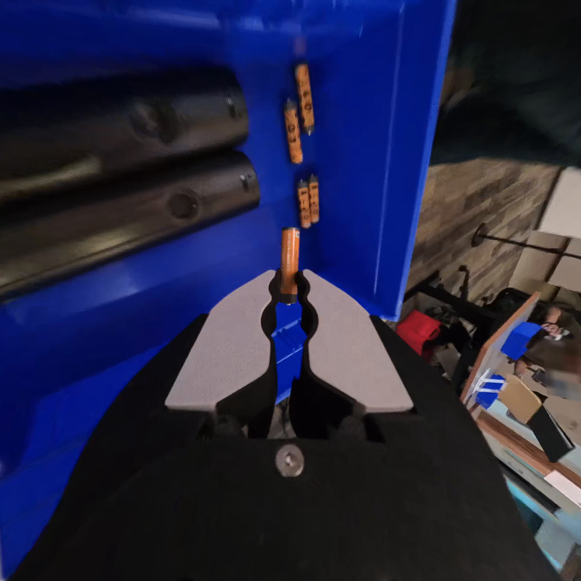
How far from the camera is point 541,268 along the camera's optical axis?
12.418 feet

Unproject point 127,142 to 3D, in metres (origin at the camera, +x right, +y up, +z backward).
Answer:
(-0.087, 0.079, -0.130)

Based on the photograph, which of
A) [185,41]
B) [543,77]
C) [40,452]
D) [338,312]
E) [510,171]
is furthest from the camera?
[510,171]

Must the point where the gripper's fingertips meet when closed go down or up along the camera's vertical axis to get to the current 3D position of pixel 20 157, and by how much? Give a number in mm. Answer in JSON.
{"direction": "up", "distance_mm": 53}

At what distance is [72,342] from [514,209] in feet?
12.626

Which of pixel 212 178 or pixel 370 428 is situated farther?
pixel 212 178

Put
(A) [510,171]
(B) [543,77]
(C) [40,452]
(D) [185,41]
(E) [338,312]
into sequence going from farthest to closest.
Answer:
(A) [510,171]
(B) [543,77]
(C) [40,452]
(D) [185,41]
(E) [338,312]

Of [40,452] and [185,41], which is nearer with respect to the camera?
[185,41]

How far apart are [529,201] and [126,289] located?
13.751 ft

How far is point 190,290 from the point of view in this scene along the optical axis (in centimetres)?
20.8

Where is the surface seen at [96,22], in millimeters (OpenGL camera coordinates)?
(-77, 107, -97)

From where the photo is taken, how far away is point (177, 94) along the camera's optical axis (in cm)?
13.4

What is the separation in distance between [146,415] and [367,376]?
0.060m

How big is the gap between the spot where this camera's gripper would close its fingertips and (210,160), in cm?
9.5

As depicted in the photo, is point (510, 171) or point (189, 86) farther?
point (510, 171)

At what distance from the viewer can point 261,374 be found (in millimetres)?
71

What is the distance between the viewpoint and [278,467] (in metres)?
0.049

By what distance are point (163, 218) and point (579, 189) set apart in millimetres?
4666

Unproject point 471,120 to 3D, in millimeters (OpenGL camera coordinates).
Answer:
(284, 267, -383)

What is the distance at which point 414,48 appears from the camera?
134mm

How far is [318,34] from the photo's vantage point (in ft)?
0.458

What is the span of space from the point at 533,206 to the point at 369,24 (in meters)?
4.324

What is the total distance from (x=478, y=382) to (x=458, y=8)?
2294mm

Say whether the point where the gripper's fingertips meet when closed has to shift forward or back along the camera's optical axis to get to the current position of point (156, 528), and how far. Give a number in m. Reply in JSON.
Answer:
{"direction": "back", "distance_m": 0.103}

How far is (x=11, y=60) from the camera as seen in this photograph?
0.365 feet

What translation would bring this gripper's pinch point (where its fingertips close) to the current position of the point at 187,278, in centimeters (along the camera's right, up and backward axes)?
(-8.5, 0.2, -5.8)

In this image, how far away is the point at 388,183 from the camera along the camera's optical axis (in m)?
0.177
